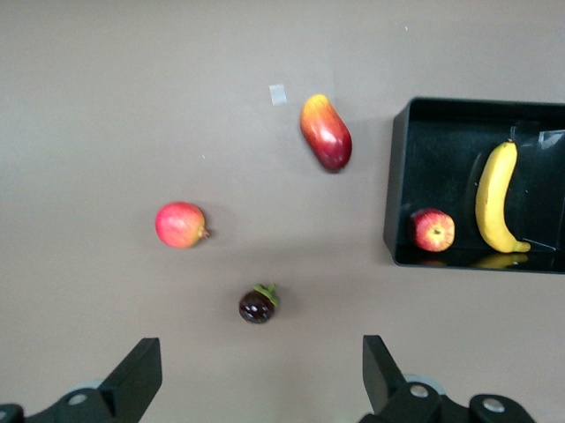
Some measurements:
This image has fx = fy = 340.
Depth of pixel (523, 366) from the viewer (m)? The camera is 0.624 m from pixel (523, 366).
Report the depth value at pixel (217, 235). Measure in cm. Pixel (217, 235) sits about 60.2 cm away.
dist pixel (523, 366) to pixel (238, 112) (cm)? approx 68.6 cm
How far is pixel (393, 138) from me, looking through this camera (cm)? 55.6 cm.
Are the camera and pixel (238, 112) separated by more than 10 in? yep
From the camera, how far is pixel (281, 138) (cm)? Its depth is about 57.2 cm.
